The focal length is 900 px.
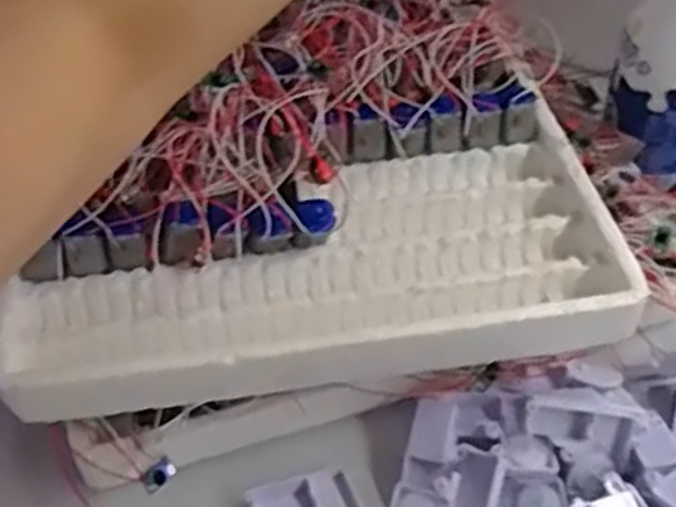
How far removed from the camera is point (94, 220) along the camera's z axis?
0.40m

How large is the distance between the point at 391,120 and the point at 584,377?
0.505 feet

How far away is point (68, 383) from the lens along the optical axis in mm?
367

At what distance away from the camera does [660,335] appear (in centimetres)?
48.8

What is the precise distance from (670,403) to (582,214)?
99mm

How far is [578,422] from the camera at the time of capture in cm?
41.7

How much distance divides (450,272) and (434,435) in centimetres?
7.4

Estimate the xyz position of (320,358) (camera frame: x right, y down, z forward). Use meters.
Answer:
(-0.008, 0.044, 0.386)

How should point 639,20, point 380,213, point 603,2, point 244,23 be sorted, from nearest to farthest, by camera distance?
1. point 244,23
2. point 380,213
3. point 639,20
4. point 603,2

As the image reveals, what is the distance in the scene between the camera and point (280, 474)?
424 mm

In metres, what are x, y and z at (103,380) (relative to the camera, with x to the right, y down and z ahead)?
(-0.097, 0.053, 0.370)

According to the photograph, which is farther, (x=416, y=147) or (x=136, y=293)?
(x=416, y=147)

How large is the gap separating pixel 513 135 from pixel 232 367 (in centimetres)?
19.6

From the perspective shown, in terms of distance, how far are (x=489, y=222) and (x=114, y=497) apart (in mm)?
219

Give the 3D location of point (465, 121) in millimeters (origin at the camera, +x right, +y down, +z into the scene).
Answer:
(64, -67, 456)

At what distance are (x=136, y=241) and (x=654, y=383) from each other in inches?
10.05

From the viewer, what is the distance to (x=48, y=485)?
423 mm

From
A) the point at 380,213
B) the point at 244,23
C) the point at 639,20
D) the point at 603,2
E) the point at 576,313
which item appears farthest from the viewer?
the point at 603,2

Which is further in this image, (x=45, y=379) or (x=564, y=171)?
(x=564, y=171)

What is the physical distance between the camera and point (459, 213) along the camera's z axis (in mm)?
443

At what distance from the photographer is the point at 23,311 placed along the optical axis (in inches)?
15.61

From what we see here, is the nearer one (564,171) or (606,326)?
(606,326)

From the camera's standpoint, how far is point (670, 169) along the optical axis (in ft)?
1.75
